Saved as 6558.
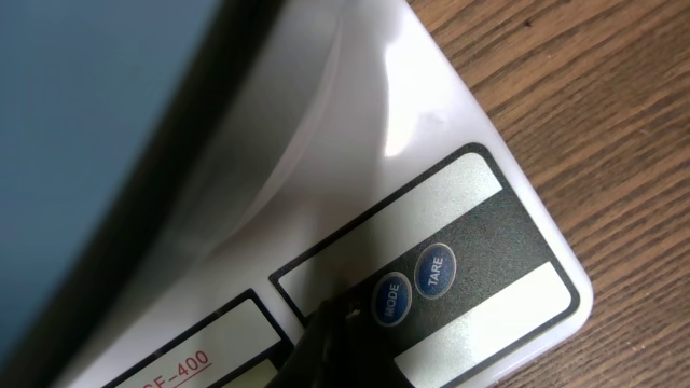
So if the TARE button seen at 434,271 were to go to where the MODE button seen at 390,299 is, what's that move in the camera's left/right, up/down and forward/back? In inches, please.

Left 0.5 inches, down 0.3 inches, forward 0.0 inches

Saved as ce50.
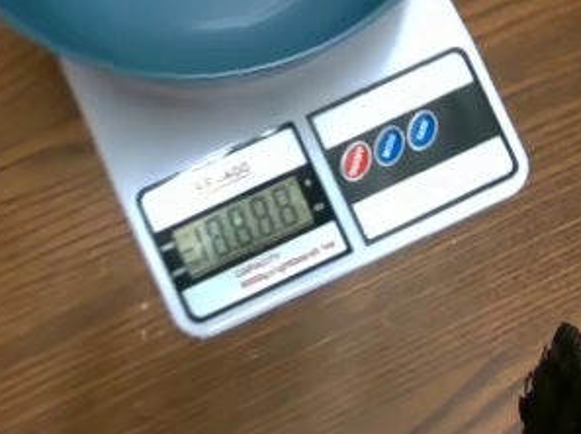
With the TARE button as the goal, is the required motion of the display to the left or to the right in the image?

Right

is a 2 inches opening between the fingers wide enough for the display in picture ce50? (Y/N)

Y

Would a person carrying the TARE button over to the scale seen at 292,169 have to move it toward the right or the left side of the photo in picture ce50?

Left

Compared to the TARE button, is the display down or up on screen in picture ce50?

Down

